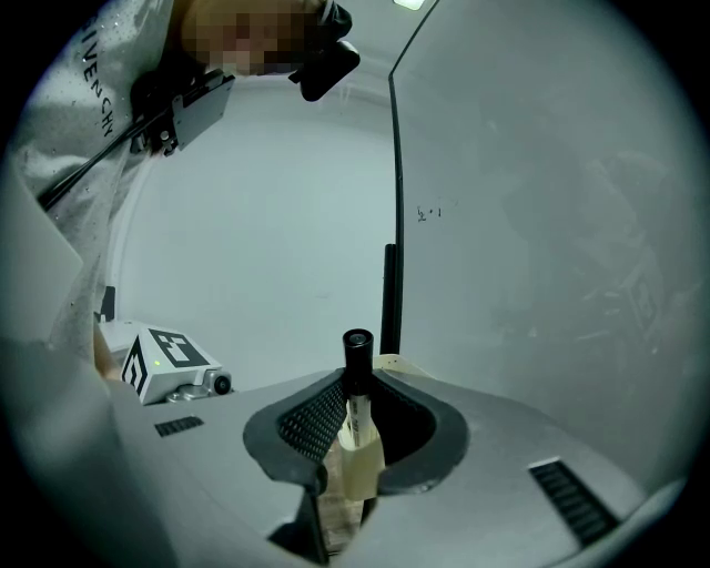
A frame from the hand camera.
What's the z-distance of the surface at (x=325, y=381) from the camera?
About 0.087 meters

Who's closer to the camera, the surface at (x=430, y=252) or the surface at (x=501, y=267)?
The surface at (x=501, y=267)

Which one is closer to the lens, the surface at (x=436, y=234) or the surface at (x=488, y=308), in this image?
The surface at (x=488, y=308)

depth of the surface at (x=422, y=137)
About 0.199 meters

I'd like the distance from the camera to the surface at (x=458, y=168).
About 0.141 meters

